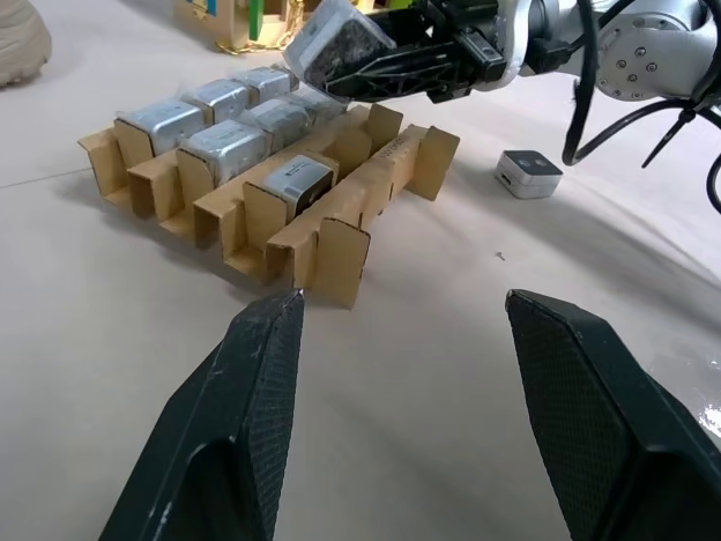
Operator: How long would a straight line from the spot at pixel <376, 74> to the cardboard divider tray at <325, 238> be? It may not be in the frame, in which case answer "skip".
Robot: 8.9 cm or so.
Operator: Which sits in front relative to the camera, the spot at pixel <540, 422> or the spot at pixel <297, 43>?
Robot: It looks like the spot at pixel <540, 422> is nearer.
